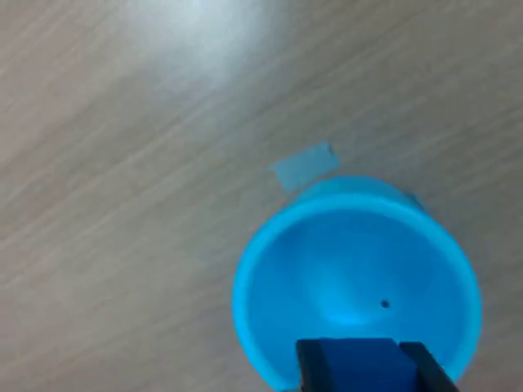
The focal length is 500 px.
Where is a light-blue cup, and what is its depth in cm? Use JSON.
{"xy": [357, 277], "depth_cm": 27.1}
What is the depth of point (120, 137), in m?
0.282
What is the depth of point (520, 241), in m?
0.259
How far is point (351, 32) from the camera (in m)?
0.247
